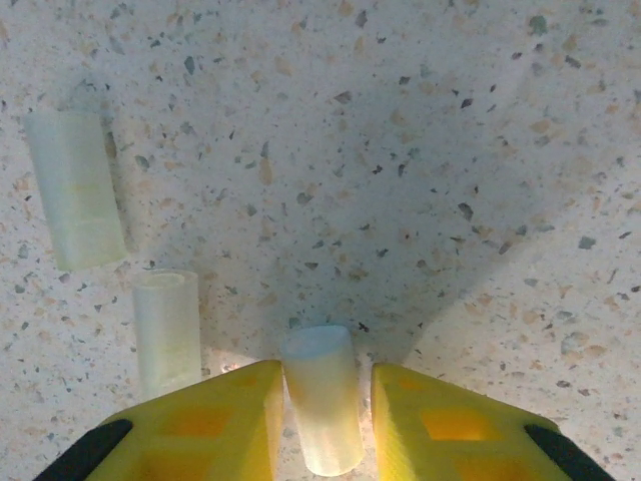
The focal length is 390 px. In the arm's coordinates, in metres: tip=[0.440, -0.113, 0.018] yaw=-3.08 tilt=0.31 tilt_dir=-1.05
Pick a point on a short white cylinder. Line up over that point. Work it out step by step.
Short white cylinder: pixel (322, 376)
Going straight down, the gripper lands at: (325, 383)
Gap right in the image ≈ 0.000 m
Gap up in the image ≈ 0.006 m
Image right, in the arm's axes = (cos(yaw), sin(yaw)) = (cos(-3.08), sin(-3.08)) = (-0.998, -0.062)
Image up, in the arm's axes = (-sin(yaw), cos(yaw)) = (0.062, -0.998)
Move = gap right × image right + gap up × image up = 0.000 × (-0.998, -0.062) + 0.006 × (0.062, -0.998) = (0.000, -0.006) m
New position = tip + move = (0.440, -0.113) + (0.000, -0.006) = (0.440, -0.119) m
Length of the move = √(0.000² + (-0.006)²) = 0.006 m
Lined up already (within 0.02 m)? 0.006 < 0.02, so yes
